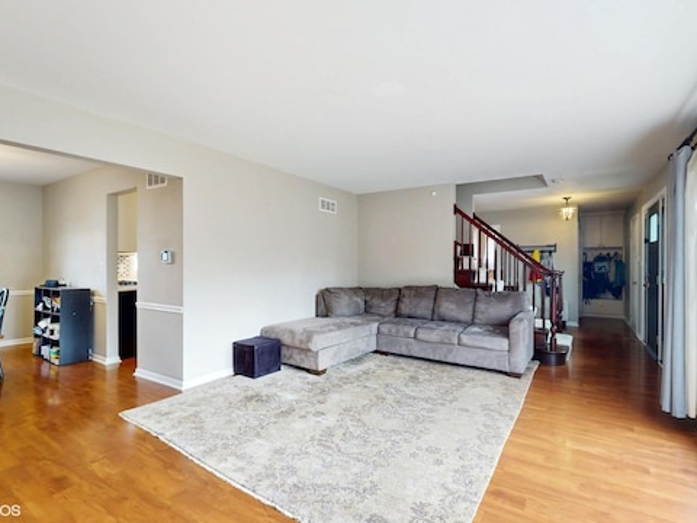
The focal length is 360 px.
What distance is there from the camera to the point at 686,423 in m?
2.83

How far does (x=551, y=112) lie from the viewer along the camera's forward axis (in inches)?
114

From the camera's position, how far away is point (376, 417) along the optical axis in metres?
3.02

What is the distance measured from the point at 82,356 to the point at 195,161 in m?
3.12

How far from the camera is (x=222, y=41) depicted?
2.06 meters

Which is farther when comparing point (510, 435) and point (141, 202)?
point (141, 202)

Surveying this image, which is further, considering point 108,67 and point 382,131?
point 382,131

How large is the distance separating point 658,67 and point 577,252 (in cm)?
608

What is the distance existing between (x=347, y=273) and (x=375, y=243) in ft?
2.40

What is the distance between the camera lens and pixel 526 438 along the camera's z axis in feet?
8.67

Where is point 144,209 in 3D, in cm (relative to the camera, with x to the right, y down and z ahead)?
(-234, -59, 431)

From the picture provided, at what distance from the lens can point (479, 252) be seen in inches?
224

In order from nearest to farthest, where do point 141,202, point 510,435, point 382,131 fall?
point 510,435, point 382,131, point 141,202

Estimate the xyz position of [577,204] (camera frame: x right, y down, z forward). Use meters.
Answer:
(4.76, -1.19, 7.27)

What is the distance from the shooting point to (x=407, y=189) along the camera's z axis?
19.8 ft

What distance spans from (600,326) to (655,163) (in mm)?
4137

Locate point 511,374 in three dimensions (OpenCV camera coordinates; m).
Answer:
(1.89, 1.29, 4.06)

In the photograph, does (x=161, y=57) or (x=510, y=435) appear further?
(x=510, y=435)

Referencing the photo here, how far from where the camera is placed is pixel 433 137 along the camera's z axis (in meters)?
3.57

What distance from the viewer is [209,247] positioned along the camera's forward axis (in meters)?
4.12

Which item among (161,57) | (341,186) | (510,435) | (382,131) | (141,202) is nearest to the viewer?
(161,57)

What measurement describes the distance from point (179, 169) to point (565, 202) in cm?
692

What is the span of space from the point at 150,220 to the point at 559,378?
5.02 metres
